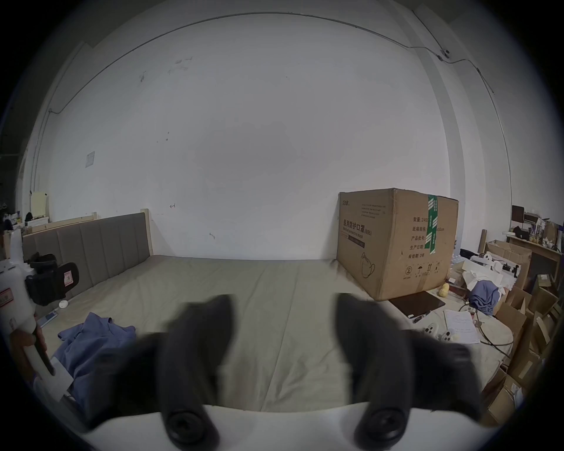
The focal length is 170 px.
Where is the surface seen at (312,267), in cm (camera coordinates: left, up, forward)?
(-19.8, -27.0, 105.9)

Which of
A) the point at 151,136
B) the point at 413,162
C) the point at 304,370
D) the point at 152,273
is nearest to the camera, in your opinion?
the point at 304,370

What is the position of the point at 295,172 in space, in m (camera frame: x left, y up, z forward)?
(-0.095, 0.372, 1.124)

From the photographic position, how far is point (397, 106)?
1.02m

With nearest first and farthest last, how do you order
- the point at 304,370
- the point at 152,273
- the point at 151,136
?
the point at 304,370, the point at 152,273, the point at 151,136

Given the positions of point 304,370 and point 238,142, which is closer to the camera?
point 304,370

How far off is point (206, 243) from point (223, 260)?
185mm

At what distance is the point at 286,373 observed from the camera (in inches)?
12.44

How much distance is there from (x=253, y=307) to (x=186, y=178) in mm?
1030

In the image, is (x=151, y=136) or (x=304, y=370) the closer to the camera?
(x=304, y=370)

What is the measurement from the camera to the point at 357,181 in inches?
44.95

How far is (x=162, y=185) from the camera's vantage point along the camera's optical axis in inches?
42.79

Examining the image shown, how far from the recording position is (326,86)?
1.01 meters

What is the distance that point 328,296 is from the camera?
0.69 metres

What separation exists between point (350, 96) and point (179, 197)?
1586 millimetres

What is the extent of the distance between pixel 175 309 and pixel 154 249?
36.59 inches

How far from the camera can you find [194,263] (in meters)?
1.04

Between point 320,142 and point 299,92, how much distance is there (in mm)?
451

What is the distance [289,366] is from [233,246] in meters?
0.95

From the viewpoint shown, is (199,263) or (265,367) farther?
(199,263)

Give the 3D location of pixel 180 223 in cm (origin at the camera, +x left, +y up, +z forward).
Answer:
(78.3, 1.6, 114.0)

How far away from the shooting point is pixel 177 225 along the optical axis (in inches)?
44.90

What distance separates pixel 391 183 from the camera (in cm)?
114.3
